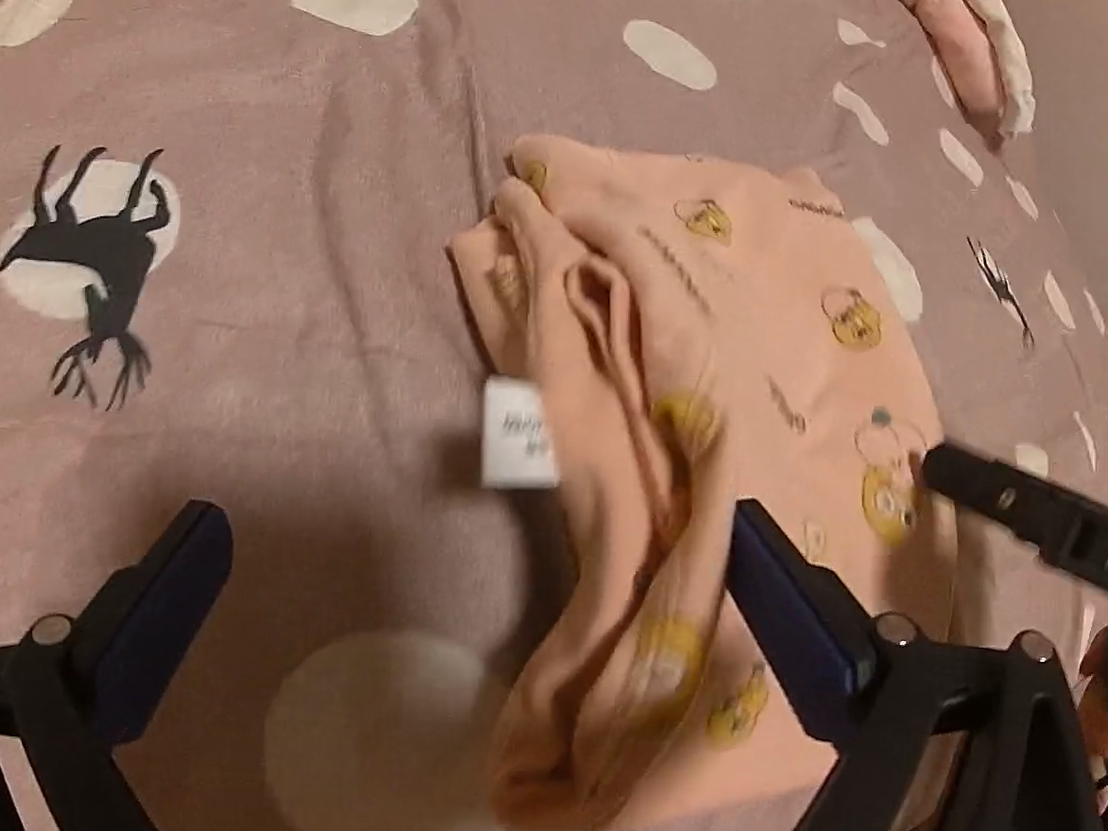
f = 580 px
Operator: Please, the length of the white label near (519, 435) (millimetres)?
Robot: Approximately 22 millimetres.
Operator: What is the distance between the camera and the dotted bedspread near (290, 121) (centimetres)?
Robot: Around 19.8 centimetres.
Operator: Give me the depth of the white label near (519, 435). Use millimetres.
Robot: About 111 millimetres from the camera.
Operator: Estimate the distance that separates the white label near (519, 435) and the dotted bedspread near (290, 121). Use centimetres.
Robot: They're about 15.4 centimetres apart.
